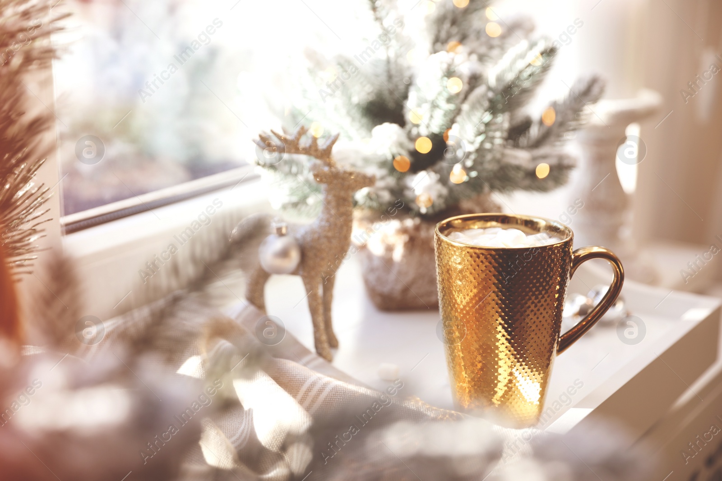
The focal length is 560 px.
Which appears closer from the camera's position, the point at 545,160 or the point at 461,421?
the point at 461,421

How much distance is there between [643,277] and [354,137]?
1.05 metres

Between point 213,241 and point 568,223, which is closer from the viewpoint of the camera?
point 213,241

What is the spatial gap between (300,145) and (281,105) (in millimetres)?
158

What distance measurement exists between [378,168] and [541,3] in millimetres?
1040

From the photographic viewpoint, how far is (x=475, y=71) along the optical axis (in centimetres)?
65

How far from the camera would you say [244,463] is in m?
0.25

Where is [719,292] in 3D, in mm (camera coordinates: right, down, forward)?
(1129, 165, 1767)

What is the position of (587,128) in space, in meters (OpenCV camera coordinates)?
(0.55, -0.27, 1.37)

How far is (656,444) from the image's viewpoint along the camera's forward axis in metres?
0.59

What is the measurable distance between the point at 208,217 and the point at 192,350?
6cm

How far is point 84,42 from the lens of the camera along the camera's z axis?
72 centimetres

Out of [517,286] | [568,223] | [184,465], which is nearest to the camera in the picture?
[184,465]

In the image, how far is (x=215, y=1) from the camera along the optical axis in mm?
907

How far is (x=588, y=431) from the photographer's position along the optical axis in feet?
0.81

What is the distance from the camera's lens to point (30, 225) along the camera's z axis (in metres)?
0.48

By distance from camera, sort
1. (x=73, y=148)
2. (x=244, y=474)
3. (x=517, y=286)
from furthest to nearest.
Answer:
(x=73, y=148) > (x=517, y=286) > (x=244, y=474)

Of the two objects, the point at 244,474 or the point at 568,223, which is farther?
the point at 568,223

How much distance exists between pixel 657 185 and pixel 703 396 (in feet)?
4.16

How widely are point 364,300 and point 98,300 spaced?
37cm

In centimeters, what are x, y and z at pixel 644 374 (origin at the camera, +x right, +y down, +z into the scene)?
(30, 14, 59)

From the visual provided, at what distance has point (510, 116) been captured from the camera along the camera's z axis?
2.48 feet

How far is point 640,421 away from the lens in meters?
0.57
